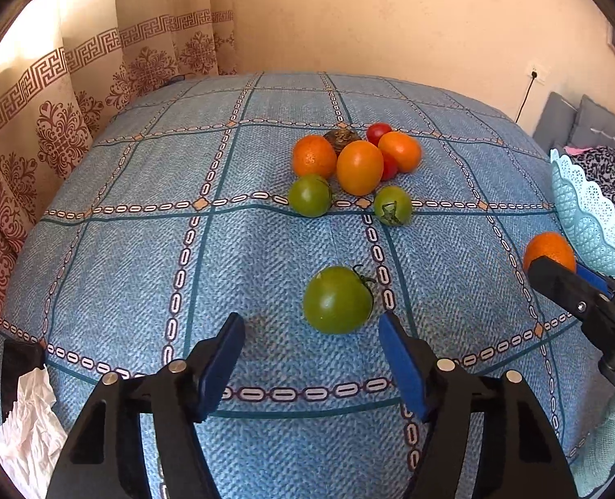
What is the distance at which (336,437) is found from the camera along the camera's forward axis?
3.75 inches

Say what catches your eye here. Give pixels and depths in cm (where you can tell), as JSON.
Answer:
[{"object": "blue patterned cloth", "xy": [151, 267], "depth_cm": 14.3}, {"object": "large green tomato", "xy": [337, 299], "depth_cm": 11.1}, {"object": "light-blue lattice basket", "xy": [587, 222]}]

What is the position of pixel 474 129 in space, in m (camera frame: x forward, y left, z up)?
(0.290, -0.256, 0.186)

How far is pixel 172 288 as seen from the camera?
0.14 metres

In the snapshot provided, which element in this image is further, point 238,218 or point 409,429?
point 238,218

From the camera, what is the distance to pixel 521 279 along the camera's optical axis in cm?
14.9

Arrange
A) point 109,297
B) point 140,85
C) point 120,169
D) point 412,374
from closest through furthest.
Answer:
1. point 412,374
2. point 109,297
3. point 120,169
4. point 140,85

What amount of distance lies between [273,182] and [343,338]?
12.6 centimetres

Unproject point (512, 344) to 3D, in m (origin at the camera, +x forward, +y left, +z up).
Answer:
(0.119, -0.140, -0.065)

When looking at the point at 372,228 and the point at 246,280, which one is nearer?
the point at 246,280

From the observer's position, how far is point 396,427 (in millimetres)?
98

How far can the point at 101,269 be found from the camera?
13.7 centimetres

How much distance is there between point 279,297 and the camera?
0.14m

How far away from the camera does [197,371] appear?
0.07 meters

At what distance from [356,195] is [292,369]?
0.13m

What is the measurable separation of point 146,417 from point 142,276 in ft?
0.29

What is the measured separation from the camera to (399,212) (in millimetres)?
159

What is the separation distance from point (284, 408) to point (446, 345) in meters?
0.10
